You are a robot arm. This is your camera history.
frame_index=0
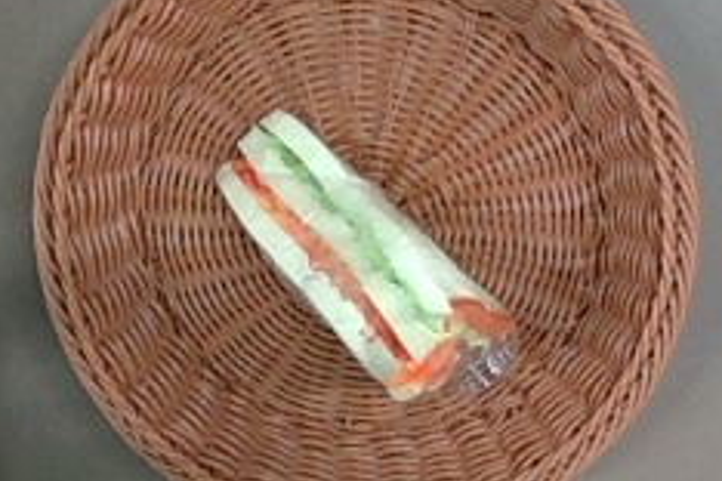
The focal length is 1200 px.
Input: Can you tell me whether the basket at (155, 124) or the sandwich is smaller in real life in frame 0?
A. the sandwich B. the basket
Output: A. the sandwich
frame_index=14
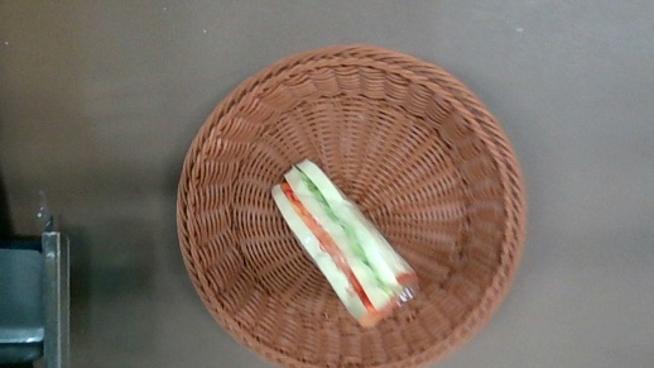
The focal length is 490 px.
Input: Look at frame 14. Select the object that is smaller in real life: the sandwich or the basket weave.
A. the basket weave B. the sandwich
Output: B. the sandwich
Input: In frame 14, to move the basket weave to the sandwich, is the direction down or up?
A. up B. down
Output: B. down
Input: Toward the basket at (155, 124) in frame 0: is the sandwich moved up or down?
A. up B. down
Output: A. up
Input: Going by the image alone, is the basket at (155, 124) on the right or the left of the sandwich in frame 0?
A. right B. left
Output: B. left
